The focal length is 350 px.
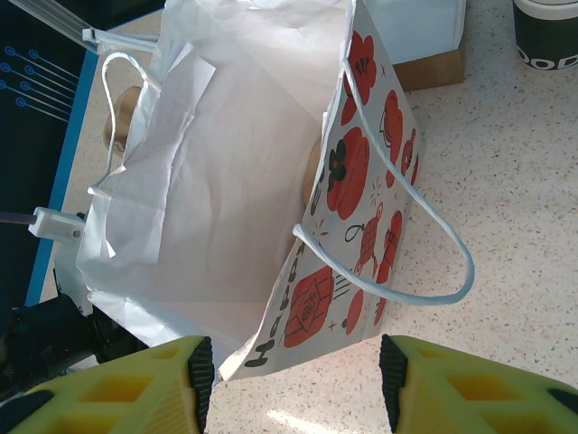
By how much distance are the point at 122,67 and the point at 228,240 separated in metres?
0.614

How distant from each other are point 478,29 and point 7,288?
0.938 metres

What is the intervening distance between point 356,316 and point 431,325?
0.116m

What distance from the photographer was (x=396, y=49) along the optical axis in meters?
0.373

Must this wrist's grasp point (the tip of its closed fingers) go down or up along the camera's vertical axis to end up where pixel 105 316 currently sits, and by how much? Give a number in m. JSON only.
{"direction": "down", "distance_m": 0.044}

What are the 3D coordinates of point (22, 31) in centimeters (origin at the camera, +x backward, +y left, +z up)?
(-73.6, 56.3, 39.7)

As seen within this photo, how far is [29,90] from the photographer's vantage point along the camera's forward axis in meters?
0.751

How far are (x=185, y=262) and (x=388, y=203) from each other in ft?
0.548

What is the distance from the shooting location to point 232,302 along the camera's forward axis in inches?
12.71

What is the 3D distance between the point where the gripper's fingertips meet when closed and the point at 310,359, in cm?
13.6

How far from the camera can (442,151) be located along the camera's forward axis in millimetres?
375

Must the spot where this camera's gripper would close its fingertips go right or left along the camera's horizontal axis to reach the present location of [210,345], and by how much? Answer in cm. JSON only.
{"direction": "left", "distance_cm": 2.2}

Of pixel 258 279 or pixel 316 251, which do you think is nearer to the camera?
pixel 316 251

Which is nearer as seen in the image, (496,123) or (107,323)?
(107,323)

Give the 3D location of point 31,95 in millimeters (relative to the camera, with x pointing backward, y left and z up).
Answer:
(-753, 558, 270)

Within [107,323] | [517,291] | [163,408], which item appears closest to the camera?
[163,408]

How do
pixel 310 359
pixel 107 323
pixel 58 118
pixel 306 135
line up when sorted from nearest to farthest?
pixel 310 359, pixel 107 323, pixel 306 135, pixel 58 118

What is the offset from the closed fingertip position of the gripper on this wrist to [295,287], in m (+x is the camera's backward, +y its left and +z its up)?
(-0.070, -0.001, 0.004)

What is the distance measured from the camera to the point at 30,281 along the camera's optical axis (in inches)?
30.07

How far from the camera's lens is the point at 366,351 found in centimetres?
37.2

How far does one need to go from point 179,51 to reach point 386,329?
313 mm

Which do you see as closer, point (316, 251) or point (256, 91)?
point (316, 251)

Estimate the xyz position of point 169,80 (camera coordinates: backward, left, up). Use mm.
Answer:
(-228, 78, 91)

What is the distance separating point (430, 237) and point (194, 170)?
24.3cm

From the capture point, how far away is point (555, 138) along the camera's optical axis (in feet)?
1.068

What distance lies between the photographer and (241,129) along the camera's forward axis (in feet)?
0.988

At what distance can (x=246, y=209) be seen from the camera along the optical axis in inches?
13.01
